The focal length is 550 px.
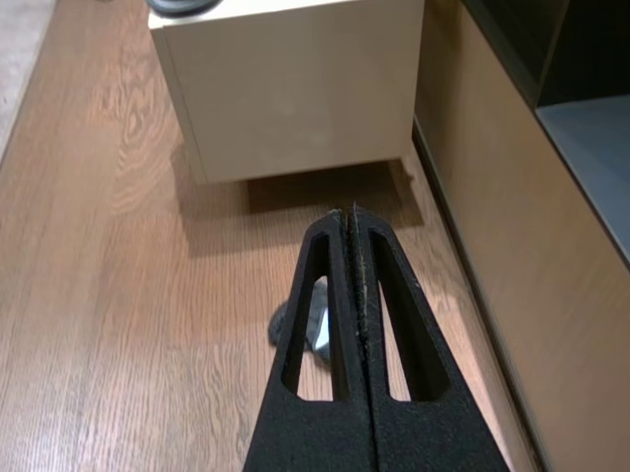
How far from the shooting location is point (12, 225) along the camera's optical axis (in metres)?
1.036

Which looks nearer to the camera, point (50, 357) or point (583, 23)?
point (583, 23)

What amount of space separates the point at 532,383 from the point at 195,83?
2.019ft

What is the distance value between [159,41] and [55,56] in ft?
2.864

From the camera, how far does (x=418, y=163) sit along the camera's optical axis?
109.2 cm

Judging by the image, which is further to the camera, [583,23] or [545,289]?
[545,289]

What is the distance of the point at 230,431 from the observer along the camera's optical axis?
75.4 cm

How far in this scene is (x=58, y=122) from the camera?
4.078ft

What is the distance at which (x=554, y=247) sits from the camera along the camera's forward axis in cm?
59.7

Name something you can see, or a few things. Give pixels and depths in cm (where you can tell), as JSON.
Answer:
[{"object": "bench", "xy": [285, 87], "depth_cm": 81.3}, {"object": "cloth", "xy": [314, 328]}]

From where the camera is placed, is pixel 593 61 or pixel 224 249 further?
pixel 224 249

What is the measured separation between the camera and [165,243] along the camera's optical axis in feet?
3.242

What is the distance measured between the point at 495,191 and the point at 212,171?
1.481ft

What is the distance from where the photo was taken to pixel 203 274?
3.080 ft

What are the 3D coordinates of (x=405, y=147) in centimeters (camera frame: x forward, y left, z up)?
(93.9, -15.0, 15.4)

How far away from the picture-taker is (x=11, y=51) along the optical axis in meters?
1.451

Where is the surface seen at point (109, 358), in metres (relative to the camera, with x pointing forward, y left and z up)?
(0.838, 0.325, -0.191)

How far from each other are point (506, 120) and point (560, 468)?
42.4 cm
